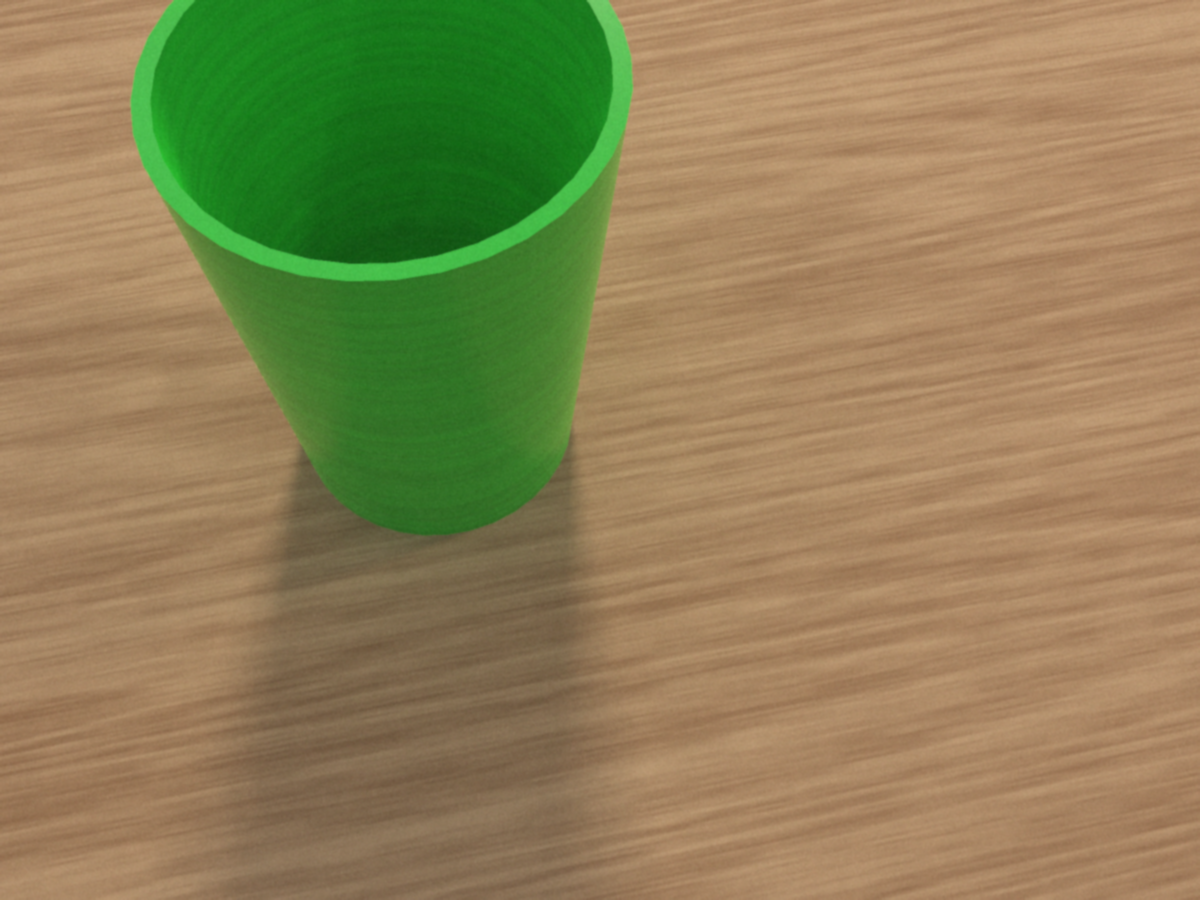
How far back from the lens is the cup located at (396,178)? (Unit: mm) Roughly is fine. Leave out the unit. 323
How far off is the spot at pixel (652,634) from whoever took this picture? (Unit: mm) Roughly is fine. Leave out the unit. 319
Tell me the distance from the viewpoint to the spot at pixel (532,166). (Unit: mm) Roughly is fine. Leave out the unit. 310
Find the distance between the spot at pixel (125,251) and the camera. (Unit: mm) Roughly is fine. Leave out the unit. 367
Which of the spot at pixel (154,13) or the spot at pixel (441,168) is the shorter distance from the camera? spot at pixel (441,168)
